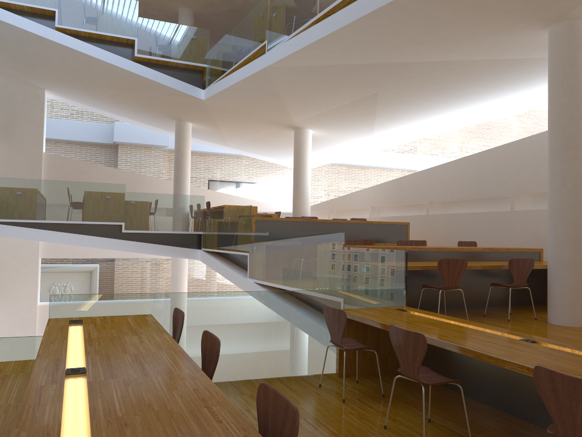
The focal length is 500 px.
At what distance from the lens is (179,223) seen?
34.5 feet

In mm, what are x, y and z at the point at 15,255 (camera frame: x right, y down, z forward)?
(-7177, 955, 13137)

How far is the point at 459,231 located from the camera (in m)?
9.50

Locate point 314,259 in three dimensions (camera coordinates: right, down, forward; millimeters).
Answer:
(298, 533, 6518)

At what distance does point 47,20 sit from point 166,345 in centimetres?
924

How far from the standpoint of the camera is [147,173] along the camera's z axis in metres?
14.8

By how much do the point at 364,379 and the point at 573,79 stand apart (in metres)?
3.83

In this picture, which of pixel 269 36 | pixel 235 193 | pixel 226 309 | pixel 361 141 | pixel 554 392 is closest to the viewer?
pixel 554 392

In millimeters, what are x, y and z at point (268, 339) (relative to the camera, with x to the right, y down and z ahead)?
(-199, 1070, 4467)

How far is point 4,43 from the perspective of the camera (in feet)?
34.6

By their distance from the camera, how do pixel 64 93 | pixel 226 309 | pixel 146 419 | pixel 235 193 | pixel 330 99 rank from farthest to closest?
pixel 235 193
pixel 64 93
pixel 330 99
pixel 226 309
pixel 146 419

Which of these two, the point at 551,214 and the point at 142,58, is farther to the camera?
the point at 142,58

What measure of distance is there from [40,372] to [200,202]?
843 cm

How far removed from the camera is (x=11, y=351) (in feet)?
12.5

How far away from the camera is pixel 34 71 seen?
39.3ft

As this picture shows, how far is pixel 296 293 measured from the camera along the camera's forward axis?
4559 mm

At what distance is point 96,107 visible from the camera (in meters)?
14.3

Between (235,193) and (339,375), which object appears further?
(235,193)

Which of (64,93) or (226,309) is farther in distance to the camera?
(64,93)

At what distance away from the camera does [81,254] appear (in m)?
13.9

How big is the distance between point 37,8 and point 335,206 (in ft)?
27.5

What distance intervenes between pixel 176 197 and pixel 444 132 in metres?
5.64

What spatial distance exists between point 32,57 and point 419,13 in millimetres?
9038
